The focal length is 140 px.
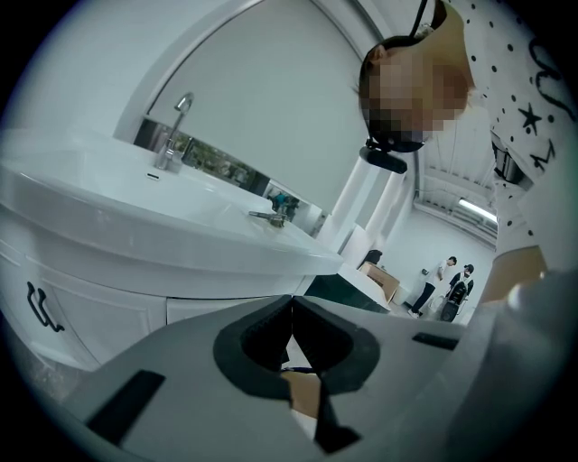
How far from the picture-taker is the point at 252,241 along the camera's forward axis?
17.3 cm

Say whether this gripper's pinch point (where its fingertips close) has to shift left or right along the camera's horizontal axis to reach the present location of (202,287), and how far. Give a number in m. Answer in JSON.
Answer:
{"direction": "left", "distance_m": 0.152}

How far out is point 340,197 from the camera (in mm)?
1328

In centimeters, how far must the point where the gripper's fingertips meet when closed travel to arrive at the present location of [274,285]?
20.2

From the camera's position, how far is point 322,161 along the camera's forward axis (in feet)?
3.326

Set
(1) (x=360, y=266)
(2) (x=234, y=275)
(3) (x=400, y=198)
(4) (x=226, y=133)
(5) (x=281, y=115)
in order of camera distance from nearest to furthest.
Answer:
(2) (x=234, y=275)
(4) (x=226, y=133)
(5) (x=281, y=115)
(1) (x=360, y=266)
(3) (x=400, y=198)

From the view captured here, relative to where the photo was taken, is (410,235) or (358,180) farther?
(410,235)

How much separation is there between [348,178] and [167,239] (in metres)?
1.462

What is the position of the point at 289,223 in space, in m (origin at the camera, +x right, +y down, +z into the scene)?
(-0.003, -0.023, 0.531)

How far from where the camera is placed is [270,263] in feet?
0.673

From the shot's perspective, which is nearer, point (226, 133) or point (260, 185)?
point (226, 133)

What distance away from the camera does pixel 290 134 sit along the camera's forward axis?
779 millimetres

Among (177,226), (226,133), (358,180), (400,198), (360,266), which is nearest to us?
(177,226)

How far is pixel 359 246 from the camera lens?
6.824ft

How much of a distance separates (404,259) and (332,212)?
332.0 centimetres

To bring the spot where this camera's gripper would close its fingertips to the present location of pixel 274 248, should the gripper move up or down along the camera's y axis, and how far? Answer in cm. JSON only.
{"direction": "up", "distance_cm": 2.5}

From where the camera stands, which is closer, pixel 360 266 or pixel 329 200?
pixel 329 200

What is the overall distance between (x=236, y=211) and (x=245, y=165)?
0.445 m

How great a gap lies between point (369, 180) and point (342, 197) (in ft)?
1.118

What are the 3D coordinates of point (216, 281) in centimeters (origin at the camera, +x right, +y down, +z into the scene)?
(-12.3, 8.7, 20.3)

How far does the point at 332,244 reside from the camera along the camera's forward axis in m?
1.329

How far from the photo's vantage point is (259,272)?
0.199 m

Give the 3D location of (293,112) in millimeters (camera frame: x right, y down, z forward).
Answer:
(24, -746, 714)

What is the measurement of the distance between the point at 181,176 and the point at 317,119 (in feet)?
3.077

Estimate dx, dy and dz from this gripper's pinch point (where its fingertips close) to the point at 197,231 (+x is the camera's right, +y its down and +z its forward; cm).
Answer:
(-10.5, -5.1, 1.7)

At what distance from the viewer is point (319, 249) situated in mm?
366

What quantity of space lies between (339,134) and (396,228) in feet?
9.109
